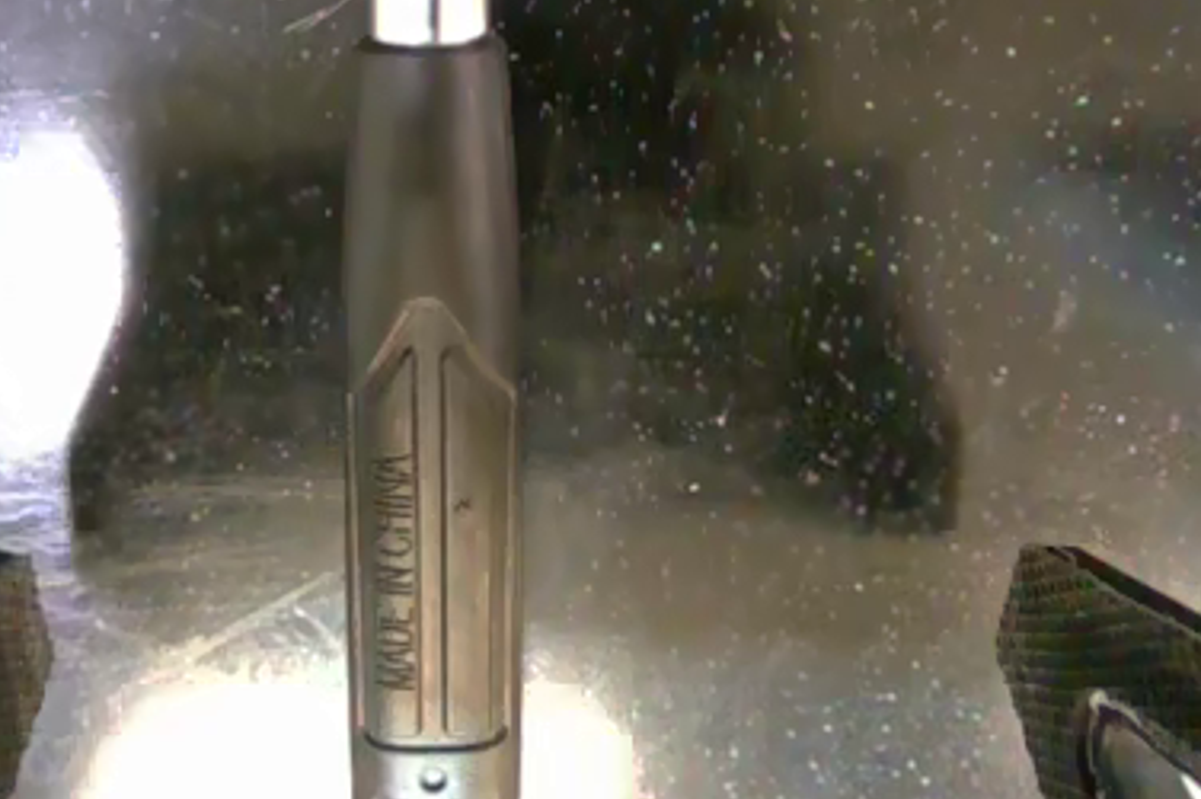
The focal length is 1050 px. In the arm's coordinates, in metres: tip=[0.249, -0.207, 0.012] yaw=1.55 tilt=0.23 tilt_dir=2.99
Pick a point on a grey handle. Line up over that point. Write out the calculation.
Grey handle: pixel (436, 458)
Going straight down, the gripper lands at: (527, 550)
Error right in the picture ≈ -0.009 m
Error up in the picture ≈ 0.011 m
Picture right, in the arm's axes = (cos(yaw), sin(yaw)) = (cos(1.55), sin(1.55)) = (0.021, 1.000)
Picture up, in the arm's axes = (-sin(yaw), cos(yaw)) = (-1.000, 0.021)
Move = error right × picture right + error up × picture up = -0.009 × (0.021, 1.000) + 0.011 × (-1.000, 0.021) = (-0.011, -0.009) m
Goal = tip + move = (0.249, -0.207) + (-0.011, -0.009) = (0.238, -0.216) m
Length of the move = √((-0.011)² + (-0.009)²) = 0.014 m
Lined up before moving (within 0.02 m)? 0.014 < 0.02, so yes
